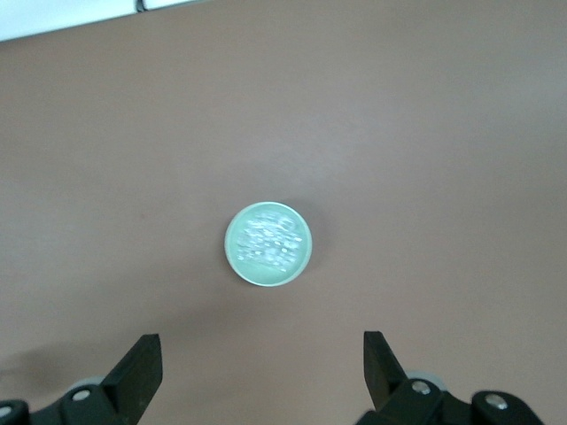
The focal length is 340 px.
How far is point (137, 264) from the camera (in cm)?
58.2
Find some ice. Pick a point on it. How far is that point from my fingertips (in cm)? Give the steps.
Where the fingertips would meet: pixel (262, 338), depth ≈ 16.4 cm
Ice: pixel (267, 241), depth ≈ 57.2 cm
Forward = object depth − fingertip depth = 57.2 − 16.4 = 40.8 cm
Right of the fingertips ≈ -1.8 cm
Down from the fingertips ≈ -1.4 cm
Distance = √(forward² + right² + down²) = √(40.8² + (-1.8)² + (-1.4)²) = 40.9 cm
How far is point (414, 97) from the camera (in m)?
0.61
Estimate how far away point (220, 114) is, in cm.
58.4
